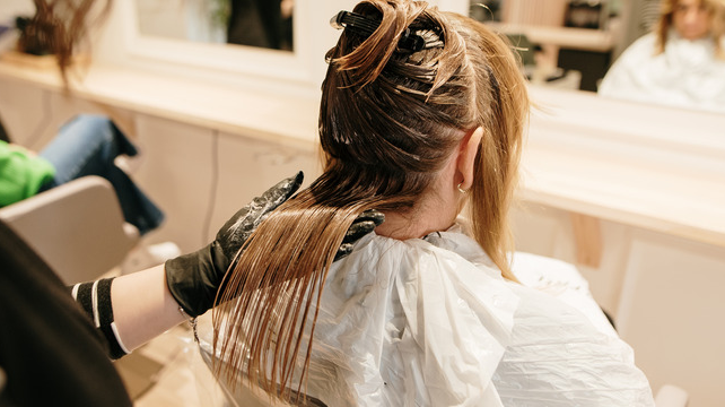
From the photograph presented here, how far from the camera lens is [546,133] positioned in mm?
1600

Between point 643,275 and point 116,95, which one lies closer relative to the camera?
point 643,275

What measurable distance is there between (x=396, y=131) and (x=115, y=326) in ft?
1.70

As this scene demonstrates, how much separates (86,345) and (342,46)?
507 millimetres

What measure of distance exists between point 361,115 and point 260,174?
143cm

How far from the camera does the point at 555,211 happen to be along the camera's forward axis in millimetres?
1615

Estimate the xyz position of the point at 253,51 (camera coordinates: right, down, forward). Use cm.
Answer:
(-40, -56, 207)

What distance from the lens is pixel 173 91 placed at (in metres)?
2.04

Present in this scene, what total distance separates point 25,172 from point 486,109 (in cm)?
123

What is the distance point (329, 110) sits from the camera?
0.77 metres

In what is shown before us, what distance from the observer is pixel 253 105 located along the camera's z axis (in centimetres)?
189

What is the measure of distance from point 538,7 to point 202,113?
1026mm

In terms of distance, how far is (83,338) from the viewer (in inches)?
15.5

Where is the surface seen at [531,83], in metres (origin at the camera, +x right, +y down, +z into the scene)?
(0.47, -0.34, 1.59)

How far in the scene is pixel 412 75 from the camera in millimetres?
713

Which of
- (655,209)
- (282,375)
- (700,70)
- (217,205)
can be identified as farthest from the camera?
(217,205)

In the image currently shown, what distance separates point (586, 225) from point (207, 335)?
3.51ft

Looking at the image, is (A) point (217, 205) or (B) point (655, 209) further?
(A) point (217, 205)

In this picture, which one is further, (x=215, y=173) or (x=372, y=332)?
(x=215, y=173)

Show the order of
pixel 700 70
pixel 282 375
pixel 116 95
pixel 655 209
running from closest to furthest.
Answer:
pixel 282 375
pixel 655 209
pixel 700 70
pixel 116 95

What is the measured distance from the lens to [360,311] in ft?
2.43

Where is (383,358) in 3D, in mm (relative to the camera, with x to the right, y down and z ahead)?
(28, 209, 746)

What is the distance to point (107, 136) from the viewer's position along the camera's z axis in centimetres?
173
